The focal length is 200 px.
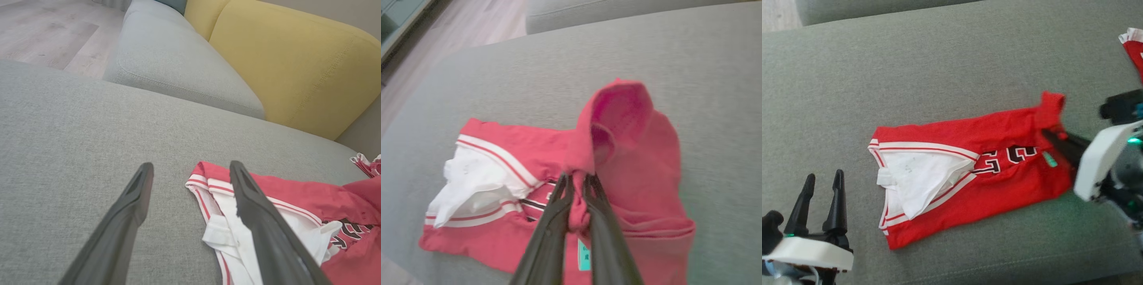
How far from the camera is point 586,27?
367 millimetres

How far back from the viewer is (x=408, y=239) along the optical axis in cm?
29.4

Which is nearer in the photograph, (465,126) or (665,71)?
(665,71)

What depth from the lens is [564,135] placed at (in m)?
0.239

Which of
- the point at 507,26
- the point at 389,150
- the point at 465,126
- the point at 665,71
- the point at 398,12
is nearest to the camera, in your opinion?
the point at 665,71

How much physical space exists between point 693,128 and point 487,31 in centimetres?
167.4

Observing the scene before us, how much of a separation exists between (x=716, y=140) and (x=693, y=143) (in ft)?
0.068

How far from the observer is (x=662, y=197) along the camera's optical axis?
0.128m

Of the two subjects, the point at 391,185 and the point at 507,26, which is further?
the point at 507,26

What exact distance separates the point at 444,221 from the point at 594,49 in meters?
0.314

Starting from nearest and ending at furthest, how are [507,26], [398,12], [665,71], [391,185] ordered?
1. [665,71]
2. [391,185]
3. [507,26]
4. [398,12]

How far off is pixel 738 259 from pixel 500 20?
5.901 feet

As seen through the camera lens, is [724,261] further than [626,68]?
No

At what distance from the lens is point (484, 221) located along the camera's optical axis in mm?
224

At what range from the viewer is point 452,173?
265mm

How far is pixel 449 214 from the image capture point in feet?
0.738

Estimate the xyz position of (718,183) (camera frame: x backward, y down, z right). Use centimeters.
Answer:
(-16.4, 3.6, 12.9)

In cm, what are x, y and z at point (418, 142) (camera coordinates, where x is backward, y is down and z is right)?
(-38.3, 0.1, -29.7)

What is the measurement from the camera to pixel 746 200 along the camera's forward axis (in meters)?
0.151

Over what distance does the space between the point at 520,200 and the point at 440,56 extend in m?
1.876

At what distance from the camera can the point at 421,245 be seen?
24.5cm

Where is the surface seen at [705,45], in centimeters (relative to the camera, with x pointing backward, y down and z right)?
(-24.3, -12.1, 16.6)

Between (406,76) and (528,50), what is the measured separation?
1.808m
